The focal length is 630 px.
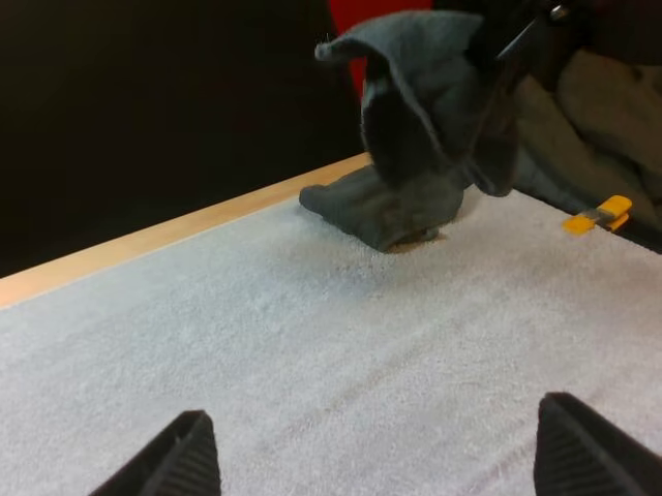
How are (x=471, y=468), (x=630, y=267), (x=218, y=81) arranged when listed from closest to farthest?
(x=471, y=468), (x=630, y=267), (x=218, y=81)

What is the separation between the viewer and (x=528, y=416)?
399mm

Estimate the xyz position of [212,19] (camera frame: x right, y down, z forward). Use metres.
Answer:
(-0.142, -0.260, 0.690)

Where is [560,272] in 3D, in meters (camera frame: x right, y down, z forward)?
(0.179, 0.012, 0.522)

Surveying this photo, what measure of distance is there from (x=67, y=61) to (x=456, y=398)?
1.645ft

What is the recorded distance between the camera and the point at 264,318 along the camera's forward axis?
1.561 ft

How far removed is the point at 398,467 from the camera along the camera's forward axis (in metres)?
0.370

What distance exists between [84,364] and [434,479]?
0.810ft

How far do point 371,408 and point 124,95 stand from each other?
18.19 inches

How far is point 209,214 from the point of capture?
1.945 feet

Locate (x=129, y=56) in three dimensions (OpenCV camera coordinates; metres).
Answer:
(-0.222, -0.211, 0.662)

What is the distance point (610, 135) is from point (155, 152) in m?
0.502

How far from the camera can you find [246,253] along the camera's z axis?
1.778 ft

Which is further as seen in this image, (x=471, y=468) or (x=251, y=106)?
(x=251, y=106)

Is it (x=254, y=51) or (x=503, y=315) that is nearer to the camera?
(x=503, y=315)

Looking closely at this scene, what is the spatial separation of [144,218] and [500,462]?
535 millimetres

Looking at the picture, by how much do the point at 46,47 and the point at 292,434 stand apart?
462mm

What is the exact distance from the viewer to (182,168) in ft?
2.493

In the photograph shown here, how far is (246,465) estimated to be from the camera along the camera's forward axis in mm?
374

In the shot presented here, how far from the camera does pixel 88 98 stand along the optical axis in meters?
0.661

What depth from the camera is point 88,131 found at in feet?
2.226

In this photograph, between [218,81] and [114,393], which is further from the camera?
[218,81]

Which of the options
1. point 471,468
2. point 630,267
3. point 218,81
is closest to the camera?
point 471,468
